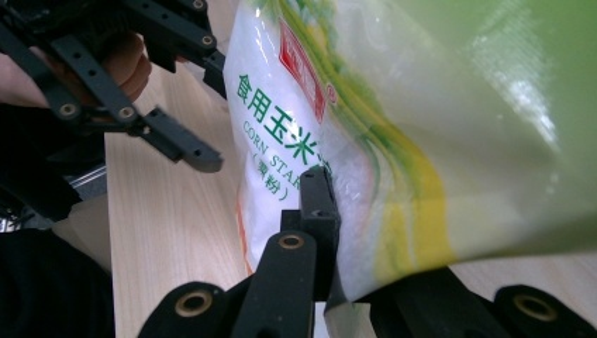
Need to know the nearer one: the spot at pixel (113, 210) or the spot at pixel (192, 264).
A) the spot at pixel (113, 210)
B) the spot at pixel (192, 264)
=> B) the spot at pixel (192, 264)
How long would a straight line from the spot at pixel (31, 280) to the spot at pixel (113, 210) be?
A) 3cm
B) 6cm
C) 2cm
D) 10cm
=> D) 10cm
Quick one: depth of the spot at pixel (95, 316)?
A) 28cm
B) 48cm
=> A) 28cm
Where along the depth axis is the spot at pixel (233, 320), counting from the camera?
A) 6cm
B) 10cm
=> A) 6cm
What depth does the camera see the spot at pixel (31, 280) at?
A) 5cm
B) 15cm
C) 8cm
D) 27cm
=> D) 27cm
